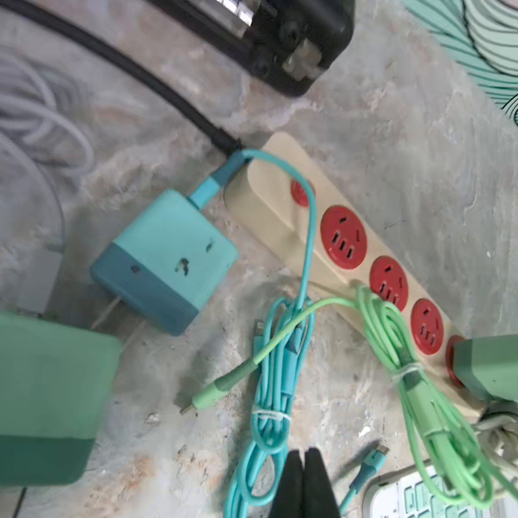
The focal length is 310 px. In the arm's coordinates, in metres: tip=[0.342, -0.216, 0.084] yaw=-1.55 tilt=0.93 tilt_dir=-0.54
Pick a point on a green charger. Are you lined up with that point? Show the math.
Green charger: at (10, 397)
Where the gripper would land if it went straight down: (216, 429)
Gap right in the image ≈ -0.077 m
Gap up in the image ≈ 0.018 m
Image right, in the arm's axes = (cos(yaw), sin(yaw)) = (cos(-1.55), sin(-1.55)) = (0.021, -1.000)
Image up, in the arm's axes = (-sin(yaw), cos(yaw)) = (1.000, 0.021)
Move = gap right * image right + gap up * image up = -0.077 * (0.021, -1.000) + 0.018 * (1.000, 0.021) = (0.016, 0.077) m
New position = tip + move = (0.342, -0.216) + (0.016, 0.077) = (0.358, -0.139) m
Length of the move = sqrt(0.016^2 + 0.077^2) = 0.079 m
Lined up (within 0.02 m)? 0.079 >= 0.02, so no
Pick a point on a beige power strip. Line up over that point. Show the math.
Beige power strip: at (273, 201)
Where the gripper would land if it went straight down: (216, 429)
Gap right in the image ≈ 0.012 m
Gap up in the image ≈ 0.109 m
Image right, in the arm's axes = (cos(yaw), sin(yaw)) = (cos(-1.55), sin(-1.55)) = (0.021, -1.000)
Image up, in the arm's axes = (-sin(yaw), cos(yaw)) = (1.000, 0.021)
Move = gap right * image right + gap up * image up = 0.012 * (0.021, -1.000) + 0.109 * (1.000, 0.021) = (0.109, -0.010) m
New position = tip + move = (0.342, -0.216) + (0.109, -0.010) = (0.451, -0.226) m
Length of the move = sqrt(0.109^2 + (-0.010)^2) = 0.109 m
Already lined up (within 0.02 m)? 0.109 >= 0.02, so no
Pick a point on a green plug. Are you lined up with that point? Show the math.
Green plug: at (196, 400)
Where the gripper would land if it went straight down: (216, 429)
Gap right in the image ≈ -0.014 m
Gap up in the image ≈ 0.014 m
Image right, in the arm's axes = (cos(yaw), sin(yaw)) = (cos(-1.55), sin(-1.55)) = (0.021, -1.000)
Image up, in the arm's axes = (-sin(yaw), cos(yaw)) = (1.000, 0.021)
Move = gap right * image right + gap up * image up = -0.014 * (0.021, -1.000) + 0.014 * (1.000, 0.021) = (0.014, 0.014) m
New position = tip + move = (0.342, -0.216) + (0.014, 0.014) = (0.356, -0.202) m
Length of the move = sqrt(0.014^2 + 0.014^2) = 0.01980 m
Lined up (within 0.02 m)? 0.01980 < 0.02, so yes
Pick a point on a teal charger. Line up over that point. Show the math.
Teal charger: at (163, 253)
Where the gripper would land if it went straight down: (216, 429)
Gap right in the image ≈ -0.039 m
Gap up in the image ≈ 0.069 m
Image right, in the arm's axes = (cos(yaw), sin(yaw)) = (cos(-1.55), sin(-1.55)) = (0.021, -1.000)
Image up, in the arm's axes = (-sin(yaw), cos(yaw)) = (1.000, 0.021)
Move = gap right * image right + gap up * image up = -0.039 * (0.021, -1.000) + 0.069 * (1.000, 0.021) = (0.068, 0.040) m
New position = tip + move = (0.342, -0.216) + (0.068, 0.040) = (0.410, -0.176) m
Length of the move = sqrt(0.068^2 + 0.040^2) = 0.079 m
Already lined up (within 0.02 m)? 0.079 >= 0.02, so no
